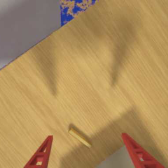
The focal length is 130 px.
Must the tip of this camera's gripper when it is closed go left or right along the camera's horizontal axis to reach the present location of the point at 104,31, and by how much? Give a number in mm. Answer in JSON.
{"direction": "right", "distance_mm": 25}

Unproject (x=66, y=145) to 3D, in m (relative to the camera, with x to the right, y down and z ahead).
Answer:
(-0.024, 0.082, 0.164)

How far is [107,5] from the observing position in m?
0.176

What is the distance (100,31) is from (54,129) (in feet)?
0.477

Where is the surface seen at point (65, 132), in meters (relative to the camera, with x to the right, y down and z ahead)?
(-0.024, 0.064, 0.165)

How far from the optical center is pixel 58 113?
16.3 cm

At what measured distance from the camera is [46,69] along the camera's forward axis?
16.1cm

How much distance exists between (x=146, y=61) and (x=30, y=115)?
0.176 metres

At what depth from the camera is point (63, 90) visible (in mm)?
165

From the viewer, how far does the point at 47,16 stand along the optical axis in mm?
646

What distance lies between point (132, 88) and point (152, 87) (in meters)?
0.029

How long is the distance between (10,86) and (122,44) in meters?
0.160

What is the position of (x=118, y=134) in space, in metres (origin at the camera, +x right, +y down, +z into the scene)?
(0.047, 0.070, 0.176)

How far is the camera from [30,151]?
15.7 centimetres

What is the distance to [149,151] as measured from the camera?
7.23 inches

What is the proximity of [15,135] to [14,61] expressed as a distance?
94 mm

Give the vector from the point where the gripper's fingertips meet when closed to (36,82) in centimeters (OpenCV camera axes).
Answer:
(-6.5, -5.6, 2.9)

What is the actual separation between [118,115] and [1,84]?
15.9 cm

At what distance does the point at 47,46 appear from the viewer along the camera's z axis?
0.531ft

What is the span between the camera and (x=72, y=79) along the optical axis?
16.7cm
